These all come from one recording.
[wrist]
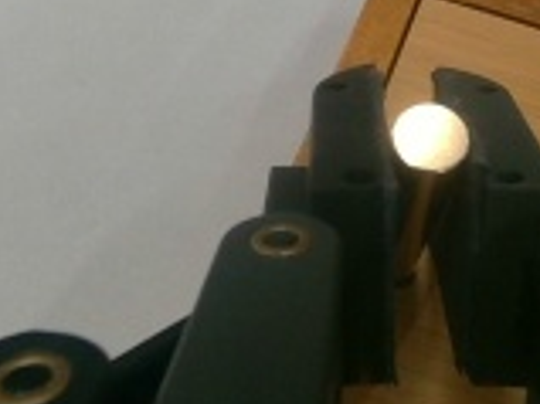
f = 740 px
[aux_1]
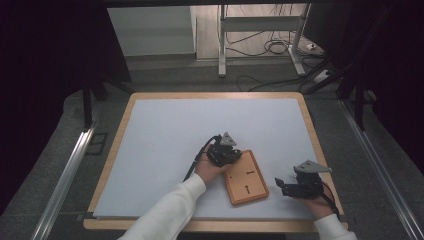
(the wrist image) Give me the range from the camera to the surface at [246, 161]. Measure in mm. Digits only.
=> 140
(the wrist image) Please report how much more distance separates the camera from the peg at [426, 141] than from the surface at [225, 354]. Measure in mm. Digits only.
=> 26
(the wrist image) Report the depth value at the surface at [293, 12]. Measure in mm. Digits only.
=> 155
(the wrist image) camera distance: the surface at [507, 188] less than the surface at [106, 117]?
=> yep
